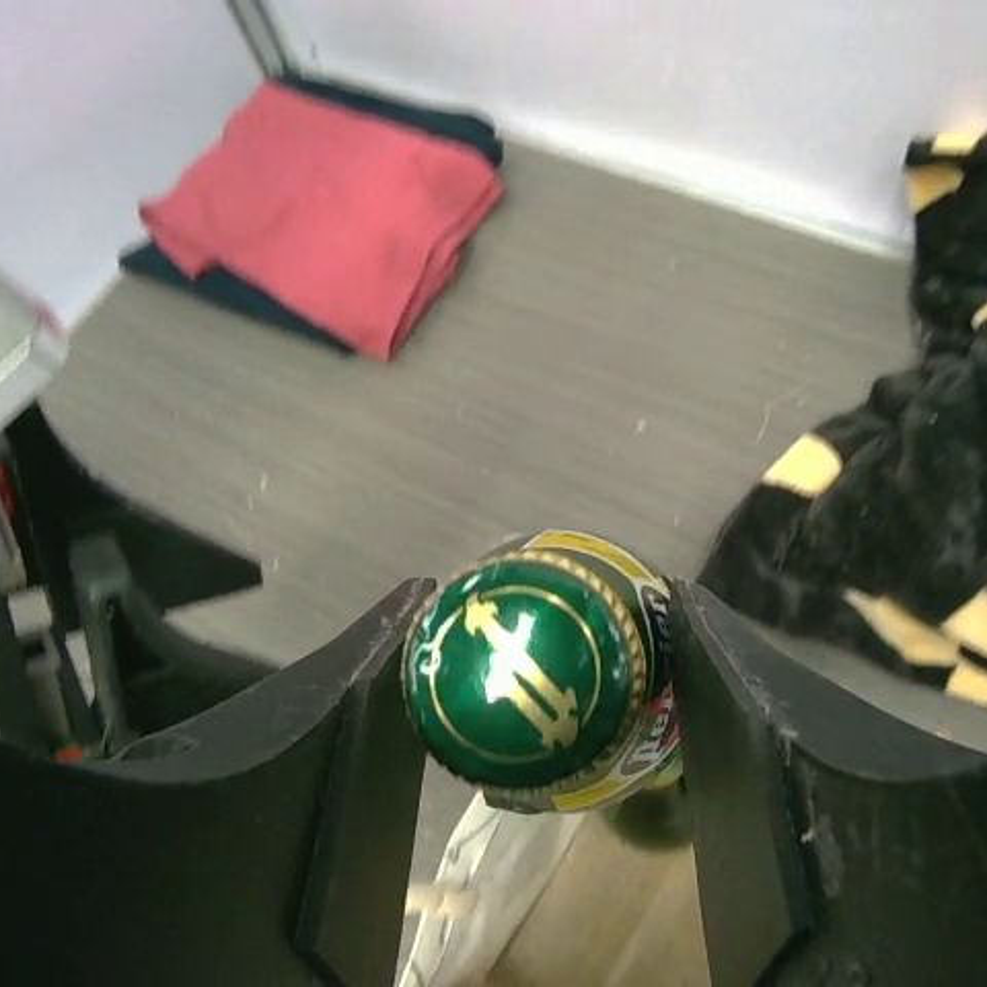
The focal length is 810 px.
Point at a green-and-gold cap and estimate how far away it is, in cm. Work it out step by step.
Position in the image: (523, 659)
Edges: (525, 552), (525, 788)
Size in the image = 788 − 552 = 236 px
Real size ≈ 3.5 cm
Distance = focal length × real size / size in the image = 810 × 3.5 / 236 = 12.0 cm
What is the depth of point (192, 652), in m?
0.226
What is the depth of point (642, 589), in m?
0.139
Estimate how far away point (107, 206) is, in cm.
70.1
